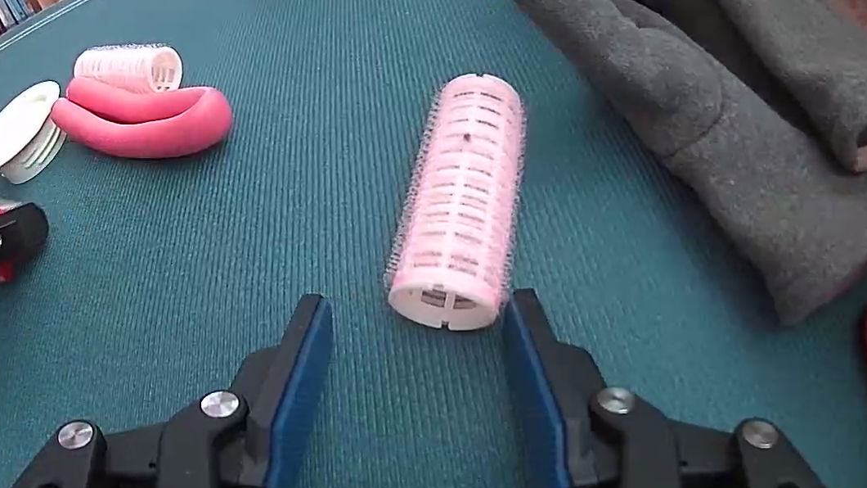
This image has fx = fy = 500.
**Question:** Set the gripper width for the pink roller: how wide is it in mm? Format: JSON
**Answer:** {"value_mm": 28}

**Question:** Depth of the pink roller from the viewer in mm? Format: JSON
**Answer:** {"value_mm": 121}

